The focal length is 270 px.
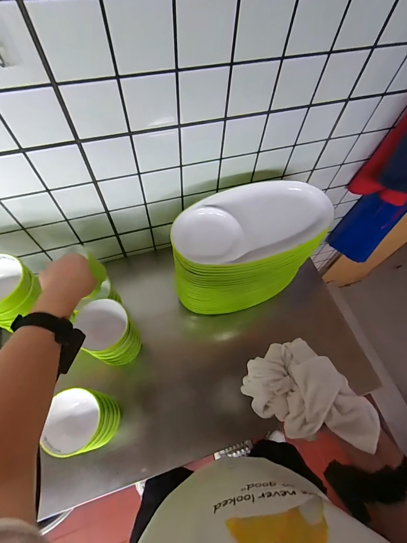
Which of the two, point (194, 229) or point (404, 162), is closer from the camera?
point (194, 229)

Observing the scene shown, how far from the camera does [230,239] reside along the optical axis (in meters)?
0.56

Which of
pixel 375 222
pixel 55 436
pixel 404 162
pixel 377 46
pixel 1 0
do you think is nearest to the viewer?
pixel 1 0

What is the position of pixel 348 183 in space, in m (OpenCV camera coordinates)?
(0.555, -0.337, 1.025)

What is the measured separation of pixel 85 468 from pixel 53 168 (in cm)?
68.1

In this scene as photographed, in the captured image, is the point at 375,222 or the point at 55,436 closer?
the point at 55,436

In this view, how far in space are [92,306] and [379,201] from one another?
43.01 inches

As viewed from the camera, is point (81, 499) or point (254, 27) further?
point (81, 499)

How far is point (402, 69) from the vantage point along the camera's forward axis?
2.193ft

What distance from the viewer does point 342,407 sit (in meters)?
0.39

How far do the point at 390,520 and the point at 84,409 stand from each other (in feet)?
1.74

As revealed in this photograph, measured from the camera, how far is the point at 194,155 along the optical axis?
64.5 cm

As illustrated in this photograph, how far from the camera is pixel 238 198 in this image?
0.62 metres

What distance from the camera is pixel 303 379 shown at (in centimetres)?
42.1

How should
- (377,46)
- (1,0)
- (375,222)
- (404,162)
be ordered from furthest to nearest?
(375,222)
(404,162)
(377,46)
(1,0)

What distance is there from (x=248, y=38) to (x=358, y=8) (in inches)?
8.66

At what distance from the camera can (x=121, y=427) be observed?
682 millimetres

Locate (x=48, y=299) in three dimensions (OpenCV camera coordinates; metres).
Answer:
(-0.232, 0.042, 0.402)

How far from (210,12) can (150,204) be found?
42.3 cm

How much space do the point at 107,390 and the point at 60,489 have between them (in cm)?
21.6

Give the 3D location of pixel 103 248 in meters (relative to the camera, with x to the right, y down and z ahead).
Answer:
(-0.311, -0.073, 0.839)

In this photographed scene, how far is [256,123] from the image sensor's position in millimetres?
635

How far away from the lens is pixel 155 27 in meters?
0.41
